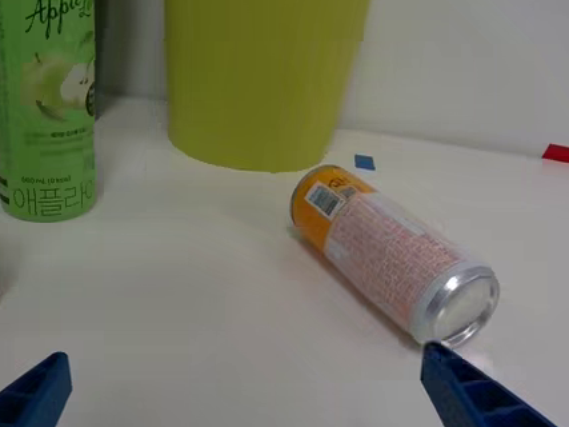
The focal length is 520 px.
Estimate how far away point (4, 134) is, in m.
0.32
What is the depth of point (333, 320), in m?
0.29
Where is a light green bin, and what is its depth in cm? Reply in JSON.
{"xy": [268, 0], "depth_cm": 38.9}
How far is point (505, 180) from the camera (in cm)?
52.5
